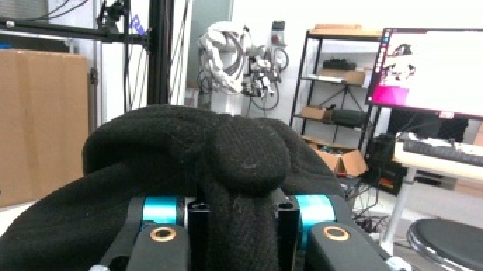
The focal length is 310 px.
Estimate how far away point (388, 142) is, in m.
2.568
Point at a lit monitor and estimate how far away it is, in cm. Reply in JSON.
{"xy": [437, 69], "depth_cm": 137.9}
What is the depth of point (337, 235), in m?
0.071
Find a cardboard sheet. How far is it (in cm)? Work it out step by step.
Pixel: (6, 127)
Endpoints: (8, 51), (16, 202)
Apparent span = √((16 - 8)² + (202 - 51)²) = 151 px
True span ≈ 80.1 cm
Distance = focal length · true span / apparent span = 310 · 80.1 / 151 = 164.4 cm
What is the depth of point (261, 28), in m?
3.414
